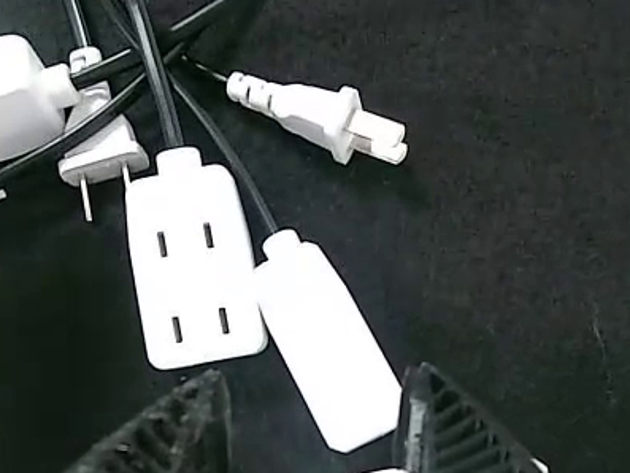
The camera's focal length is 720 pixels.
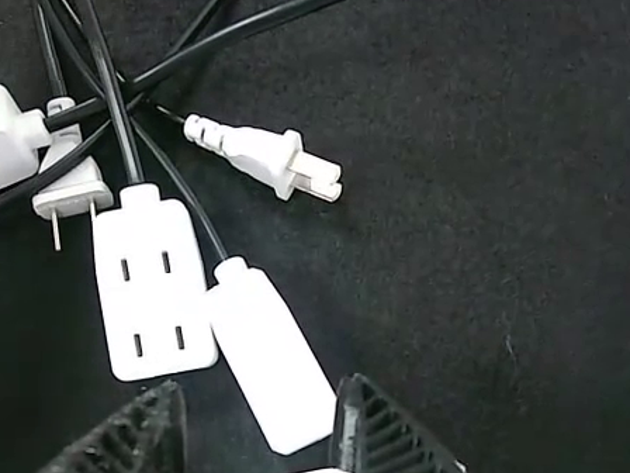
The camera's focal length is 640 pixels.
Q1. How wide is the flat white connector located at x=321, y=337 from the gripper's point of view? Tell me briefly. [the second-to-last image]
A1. About 0.8 inches, judging by the image.

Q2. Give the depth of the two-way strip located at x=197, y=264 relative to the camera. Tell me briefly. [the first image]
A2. It's roughly 6.9 inches from the lens.

